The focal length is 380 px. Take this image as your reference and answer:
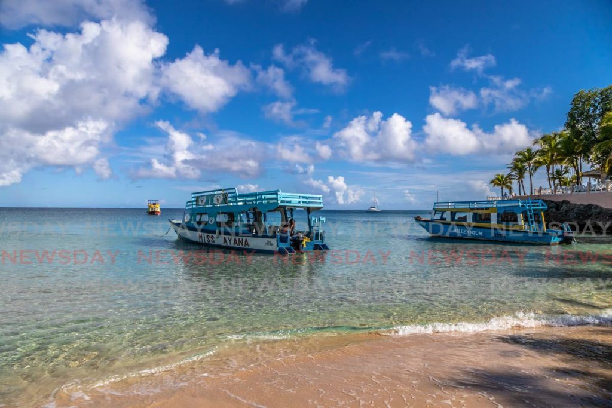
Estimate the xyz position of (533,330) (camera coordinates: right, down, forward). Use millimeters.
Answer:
(5165, 2864, 8602)

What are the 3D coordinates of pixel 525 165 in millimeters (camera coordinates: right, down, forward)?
(33693, -5868, 58094)

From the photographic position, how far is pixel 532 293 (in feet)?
40.4

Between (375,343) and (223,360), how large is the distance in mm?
3059

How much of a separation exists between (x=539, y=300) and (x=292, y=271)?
9.51 meters

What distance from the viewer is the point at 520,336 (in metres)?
8.16

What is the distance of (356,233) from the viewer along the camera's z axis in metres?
44.8

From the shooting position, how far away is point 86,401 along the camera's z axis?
17.9 feet

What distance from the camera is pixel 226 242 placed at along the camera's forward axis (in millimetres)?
24641

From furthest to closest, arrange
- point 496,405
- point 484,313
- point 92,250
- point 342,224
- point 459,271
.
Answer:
1. point 342,224
2. point 92,250
3. point 459,271
4. point 484,313
5. point 496,405

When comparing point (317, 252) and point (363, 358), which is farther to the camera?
point (317, 252)

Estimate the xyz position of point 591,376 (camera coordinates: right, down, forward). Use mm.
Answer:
(4507, 2722, 5969)

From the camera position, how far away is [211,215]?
26.2 meters

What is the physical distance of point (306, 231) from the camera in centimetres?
2428

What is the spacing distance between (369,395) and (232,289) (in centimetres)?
843

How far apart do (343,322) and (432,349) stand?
2.50 m

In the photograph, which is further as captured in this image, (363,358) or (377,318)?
(377,318)

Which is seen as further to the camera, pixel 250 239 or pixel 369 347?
pixel 250 239

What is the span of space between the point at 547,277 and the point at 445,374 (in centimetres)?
1188

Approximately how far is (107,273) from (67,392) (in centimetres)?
1172

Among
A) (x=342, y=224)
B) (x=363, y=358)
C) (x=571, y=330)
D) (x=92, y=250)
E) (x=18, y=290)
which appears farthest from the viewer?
(x=342, y=224)

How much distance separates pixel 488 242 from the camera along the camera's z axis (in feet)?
101

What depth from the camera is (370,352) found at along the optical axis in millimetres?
7273
